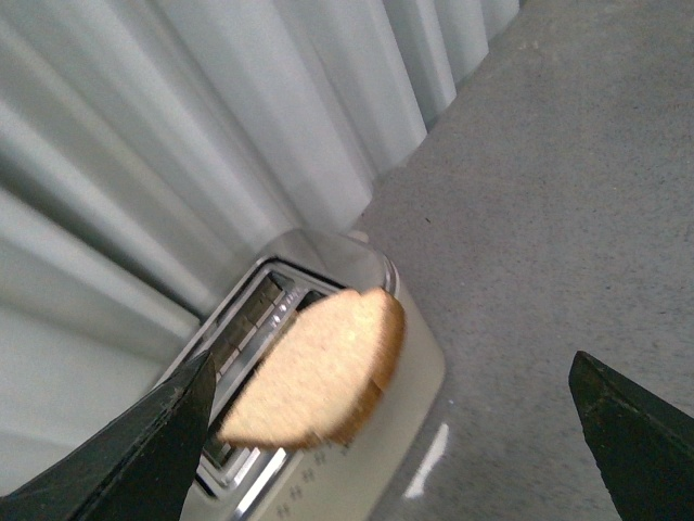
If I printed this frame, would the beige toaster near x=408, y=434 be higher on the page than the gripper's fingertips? No
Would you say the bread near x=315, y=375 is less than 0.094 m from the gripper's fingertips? No
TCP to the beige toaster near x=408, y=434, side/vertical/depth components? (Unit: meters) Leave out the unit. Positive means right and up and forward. [0.047, -0.262, 0.188]
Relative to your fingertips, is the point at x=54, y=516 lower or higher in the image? Lower
